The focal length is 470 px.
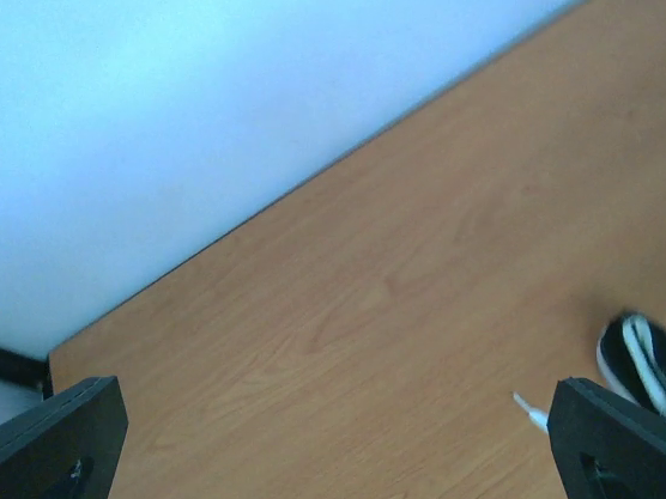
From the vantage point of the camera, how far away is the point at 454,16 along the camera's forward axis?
575mm

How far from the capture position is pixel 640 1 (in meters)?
0.611

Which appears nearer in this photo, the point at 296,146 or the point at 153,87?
the point at 153,87

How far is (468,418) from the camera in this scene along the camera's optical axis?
430 mm

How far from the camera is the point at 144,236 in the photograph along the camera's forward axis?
1.926ft

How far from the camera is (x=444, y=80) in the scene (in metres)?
0.647

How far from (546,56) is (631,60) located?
0.099 m

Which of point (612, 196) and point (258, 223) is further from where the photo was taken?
point (258, 223)

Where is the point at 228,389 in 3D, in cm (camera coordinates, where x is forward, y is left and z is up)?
(51.8, 11.5, -15.4)

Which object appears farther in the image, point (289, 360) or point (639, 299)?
point (289, 360)

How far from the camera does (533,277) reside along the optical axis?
47.6 cm

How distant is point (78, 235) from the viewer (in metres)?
0.539

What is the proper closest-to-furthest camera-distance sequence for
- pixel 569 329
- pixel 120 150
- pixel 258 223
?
1. pixel 569 329
2. pixel 120 150
3. pixel 258 223

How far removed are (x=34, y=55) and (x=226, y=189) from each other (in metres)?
0.256

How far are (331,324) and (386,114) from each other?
0.997 ft

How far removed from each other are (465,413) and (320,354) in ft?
0.518

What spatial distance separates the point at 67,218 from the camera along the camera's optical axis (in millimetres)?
517

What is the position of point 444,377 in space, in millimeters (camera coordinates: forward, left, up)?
(454, -108, -123)

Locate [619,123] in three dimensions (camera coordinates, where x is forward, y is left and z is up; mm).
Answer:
(531, -331, 145)

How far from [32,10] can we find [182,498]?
1.525 ft

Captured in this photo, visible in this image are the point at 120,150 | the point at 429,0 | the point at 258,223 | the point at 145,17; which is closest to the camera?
the point at 145,17

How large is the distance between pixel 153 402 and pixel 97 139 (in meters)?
0.297

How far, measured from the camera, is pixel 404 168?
59.6 cm
